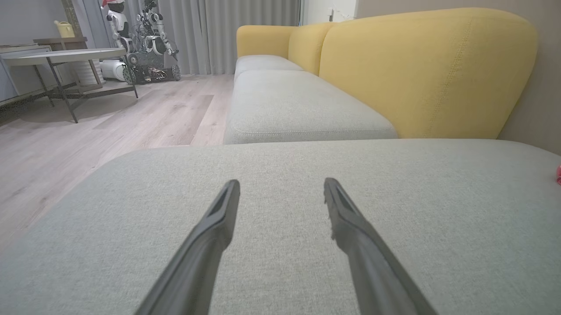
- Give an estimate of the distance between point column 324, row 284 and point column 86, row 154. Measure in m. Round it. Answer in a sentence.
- Point column 86, row 154 lies at a distance from point column 324, row 284 of about 1.4 m.
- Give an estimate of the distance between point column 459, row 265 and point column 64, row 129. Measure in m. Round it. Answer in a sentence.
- Point column 64, row 129 lies at a distance from point column 459, row 265 of about 2.1 m.
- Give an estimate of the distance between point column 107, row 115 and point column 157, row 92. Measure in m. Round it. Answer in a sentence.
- Point column 157, row 92 lies at a distance from point column 107, row 115 of about 0.8 m.
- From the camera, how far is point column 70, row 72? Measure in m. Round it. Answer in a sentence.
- In this image, the depth of point column 70, row 72 is roughly 2.4 m.
